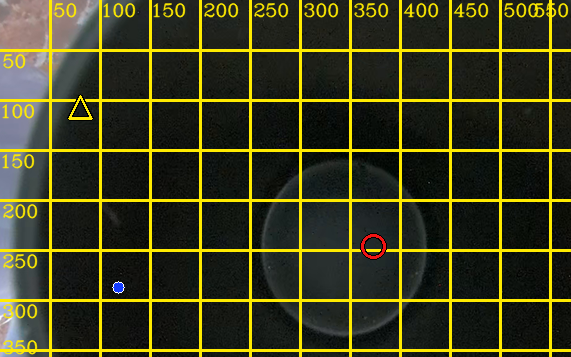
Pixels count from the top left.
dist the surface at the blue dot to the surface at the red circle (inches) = 3.7
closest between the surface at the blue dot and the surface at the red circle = surface at the blue dot
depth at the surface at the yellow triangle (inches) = 2.6
